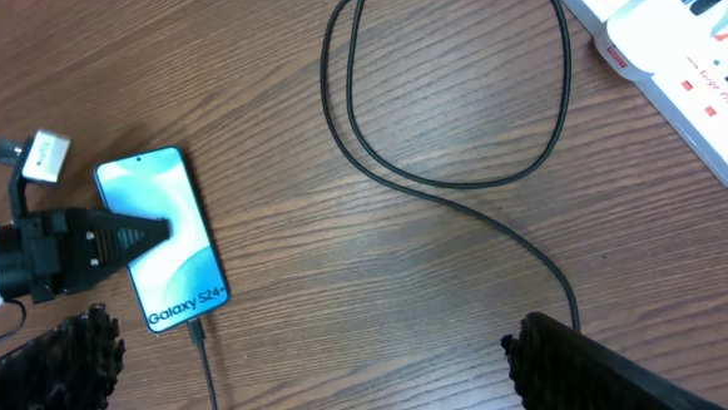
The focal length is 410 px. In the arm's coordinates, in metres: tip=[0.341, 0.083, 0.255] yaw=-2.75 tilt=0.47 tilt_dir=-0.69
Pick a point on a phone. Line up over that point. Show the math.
Phone: pixel (144, 183)
Where the gripper would land: (396, 218)
Offset right in the picture ≈ -0.228 m
Offset up in the picture ≈ 0.029 m
Picture right, in the arm's axes = (cos(yaw), sin(yaw)) = (cos(-2.75), sin(-2.75)) = (-0.924, -0.382)
Picture up, in the arm's axes = (-sin(yaw), cos(yaw)) = (0.382, -0.924)
Move = offset right × picture right + offset up × picture up = -0.228 × (-0.924, -0.382) + 0.029 × (0.382, -0.924) = (0.222, 0.060) m
New position = tip + move = (0.341, 0.083) + (0.222, 0.060) = (0.563, 0.143) m
Distance to move = √(0.222² + 0.060²) = 0.230 m
Lined up to begin with (within 0.02 m)? 0.230 ≥ 0.02, so no
